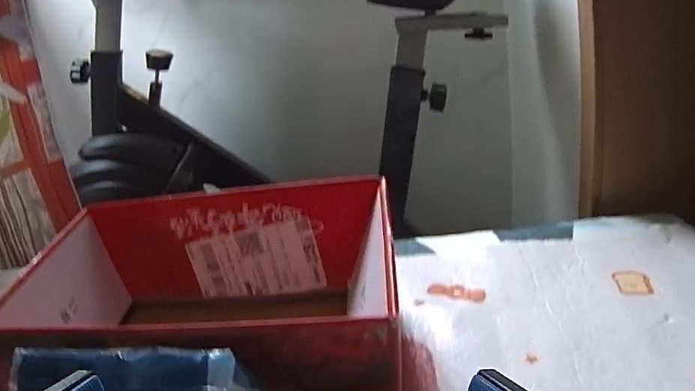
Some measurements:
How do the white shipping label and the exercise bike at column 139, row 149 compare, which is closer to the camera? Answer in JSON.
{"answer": "white shipping label"}
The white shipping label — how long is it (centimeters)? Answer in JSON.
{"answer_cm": 12.6}
